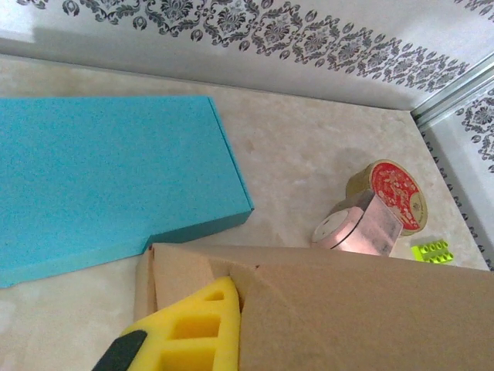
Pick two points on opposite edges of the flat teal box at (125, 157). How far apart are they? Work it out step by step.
True size: about 13.6 cm
Edge pixels: (125, 98), (127, 257)
Size in pixels = sqrt((127 - 125)^2 + (257 - 98)^2) = 159 px
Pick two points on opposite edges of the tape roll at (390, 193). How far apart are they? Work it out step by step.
True size: about 10.2 cm
Edge pixels: (360, 172), (427, 218)
Size in pixels = sqrt((427 - 360)^2 + (218 - 172)^2) = 81 px
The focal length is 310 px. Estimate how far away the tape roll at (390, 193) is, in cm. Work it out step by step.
Depth = focal length * true size / size in pixels = 310 * 10.2 / 81 = 39.0 cm
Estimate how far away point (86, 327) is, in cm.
21.1
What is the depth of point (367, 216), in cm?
30.2
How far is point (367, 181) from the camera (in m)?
0.358
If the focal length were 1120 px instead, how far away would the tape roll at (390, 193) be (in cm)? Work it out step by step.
Depth = focal length * true size / size in pixels = 1120 * 10.2 / 81 = 141.0 cm
